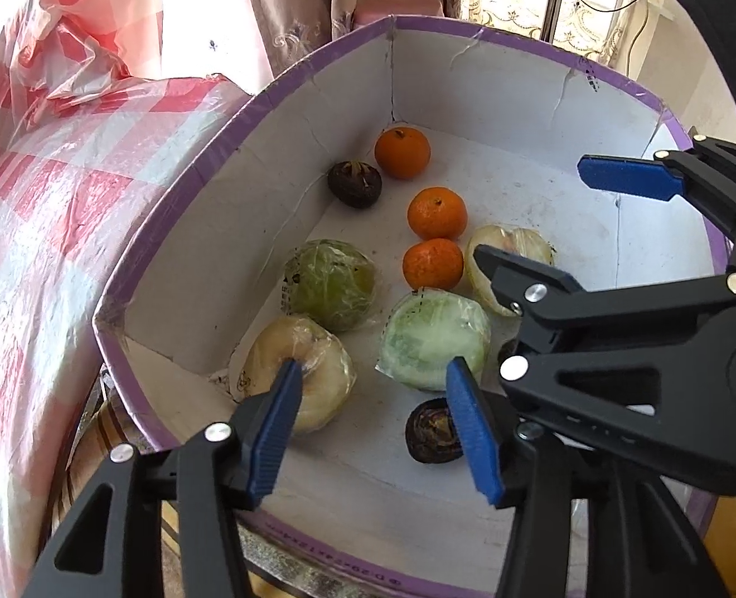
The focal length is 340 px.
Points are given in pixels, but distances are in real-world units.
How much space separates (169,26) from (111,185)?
0.889m

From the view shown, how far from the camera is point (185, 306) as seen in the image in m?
0.160

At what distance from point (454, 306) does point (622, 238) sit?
0.184 m

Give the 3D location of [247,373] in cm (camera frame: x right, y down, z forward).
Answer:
(-6.8, 4.2, 18.2)

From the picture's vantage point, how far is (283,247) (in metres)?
0.232

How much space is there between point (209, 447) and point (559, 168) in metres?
0.332

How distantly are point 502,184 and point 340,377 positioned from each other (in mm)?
210

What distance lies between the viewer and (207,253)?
0.164 meters

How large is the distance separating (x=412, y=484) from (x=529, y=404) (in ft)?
0.425

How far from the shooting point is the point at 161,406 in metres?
0.107

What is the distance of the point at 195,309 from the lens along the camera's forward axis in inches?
6.62

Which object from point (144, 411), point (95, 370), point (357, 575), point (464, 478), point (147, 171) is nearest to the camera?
point (357, 575)

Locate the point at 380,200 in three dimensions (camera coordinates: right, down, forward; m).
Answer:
(0.010, -0.078, 0.265)

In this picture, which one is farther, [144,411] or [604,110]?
[604,110]

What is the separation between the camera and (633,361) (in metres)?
0.057

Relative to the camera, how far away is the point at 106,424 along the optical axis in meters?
0.120

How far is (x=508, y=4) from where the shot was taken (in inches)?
41.05

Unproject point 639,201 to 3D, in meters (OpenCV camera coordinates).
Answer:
(0.238, -0.082, 0.223)

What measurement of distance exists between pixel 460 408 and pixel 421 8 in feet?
3.713

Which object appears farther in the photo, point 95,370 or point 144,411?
point 95,370

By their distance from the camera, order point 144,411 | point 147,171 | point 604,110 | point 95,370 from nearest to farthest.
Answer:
point 144,411, point 95,370, point 147,171, point 604,110

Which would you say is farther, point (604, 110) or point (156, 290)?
point (604, 110)

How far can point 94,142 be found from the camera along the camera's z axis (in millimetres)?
175
